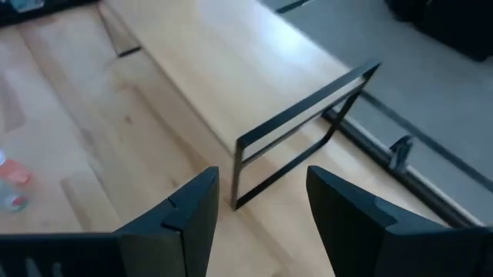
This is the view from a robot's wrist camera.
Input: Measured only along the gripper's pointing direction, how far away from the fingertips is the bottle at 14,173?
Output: approximately 7.9 inches
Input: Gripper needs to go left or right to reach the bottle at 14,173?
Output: left
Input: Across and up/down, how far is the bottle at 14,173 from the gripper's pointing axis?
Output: left: 12.8 inches, down: 4.3 inches
